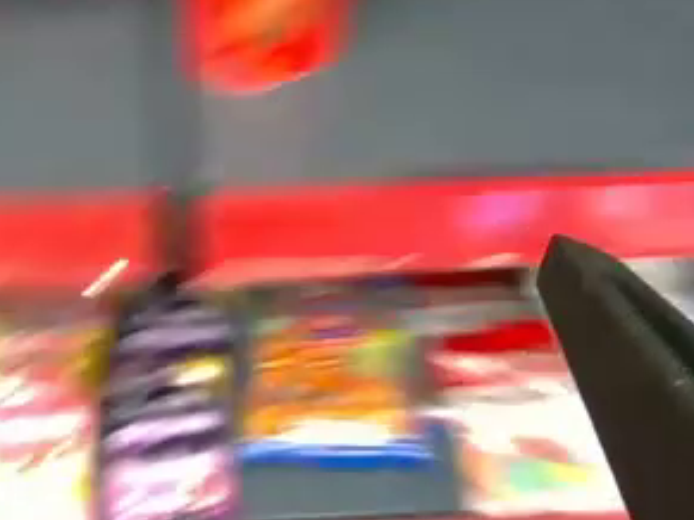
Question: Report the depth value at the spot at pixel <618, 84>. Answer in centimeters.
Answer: 40.5

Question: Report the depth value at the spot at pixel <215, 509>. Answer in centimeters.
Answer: 64.3

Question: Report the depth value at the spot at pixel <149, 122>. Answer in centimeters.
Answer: 35.7

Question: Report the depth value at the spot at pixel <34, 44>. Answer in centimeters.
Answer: 39.3

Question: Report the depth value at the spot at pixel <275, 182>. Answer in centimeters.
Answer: 33.1

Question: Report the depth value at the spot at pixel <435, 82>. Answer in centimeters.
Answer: 39.6

